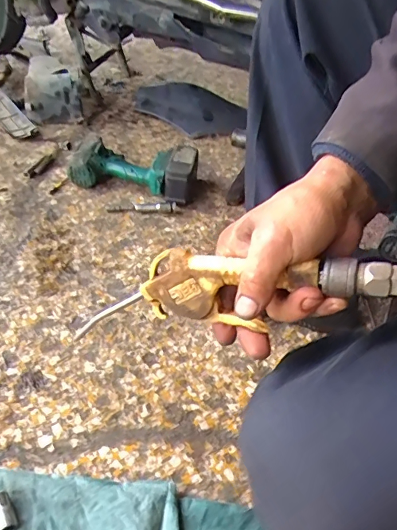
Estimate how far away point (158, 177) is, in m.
0.84
